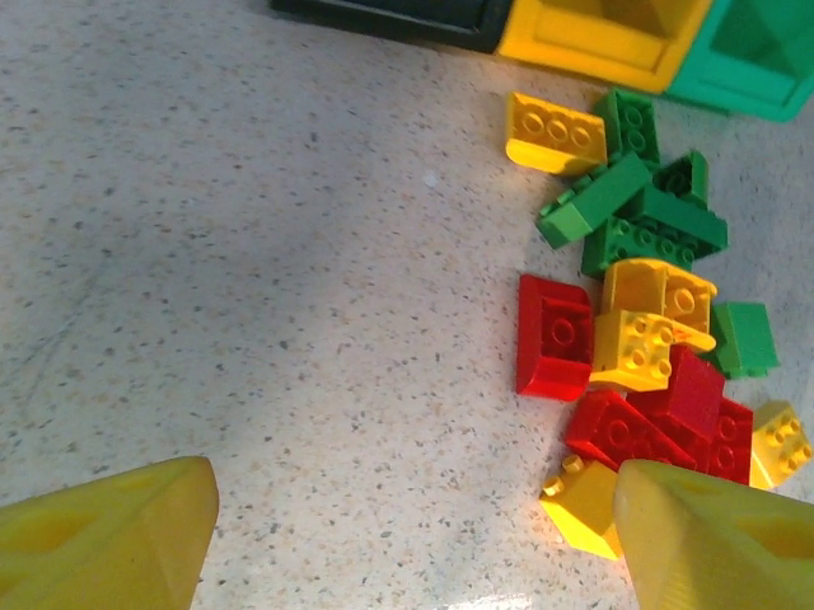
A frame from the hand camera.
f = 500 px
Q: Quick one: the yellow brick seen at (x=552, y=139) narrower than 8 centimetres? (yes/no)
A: Yes.
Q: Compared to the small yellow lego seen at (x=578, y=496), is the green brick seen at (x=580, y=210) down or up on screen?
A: Up.
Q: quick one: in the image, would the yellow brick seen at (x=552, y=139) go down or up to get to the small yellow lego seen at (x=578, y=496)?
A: Down.
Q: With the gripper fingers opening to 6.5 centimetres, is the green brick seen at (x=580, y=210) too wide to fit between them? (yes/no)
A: No.
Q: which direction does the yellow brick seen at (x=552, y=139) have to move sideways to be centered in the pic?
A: Left.
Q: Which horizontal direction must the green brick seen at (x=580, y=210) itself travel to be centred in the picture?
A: Left.
